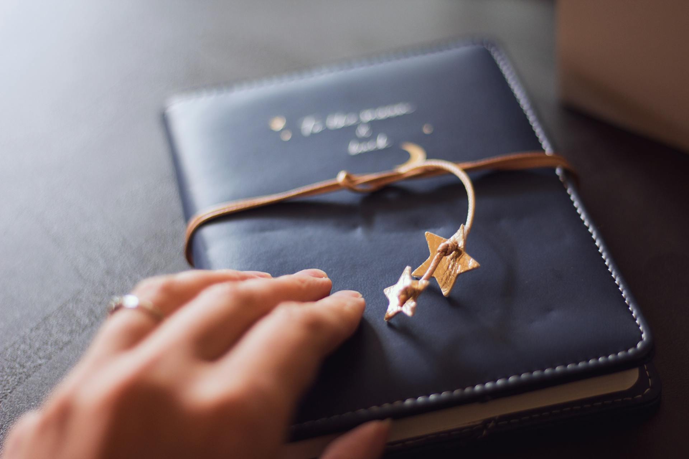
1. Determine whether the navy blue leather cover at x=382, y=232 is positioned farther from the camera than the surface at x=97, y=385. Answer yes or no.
yes
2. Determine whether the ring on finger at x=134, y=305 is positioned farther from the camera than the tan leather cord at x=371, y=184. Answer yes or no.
no
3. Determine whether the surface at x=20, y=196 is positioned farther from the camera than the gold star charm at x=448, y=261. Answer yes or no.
yes
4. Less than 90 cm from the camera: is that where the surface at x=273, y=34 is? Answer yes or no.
yes
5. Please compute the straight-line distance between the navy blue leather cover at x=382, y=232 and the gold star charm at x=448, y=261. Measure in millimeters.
about 32 mm
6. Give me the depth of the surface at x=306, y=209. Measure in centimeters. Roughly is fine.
about 35 cm
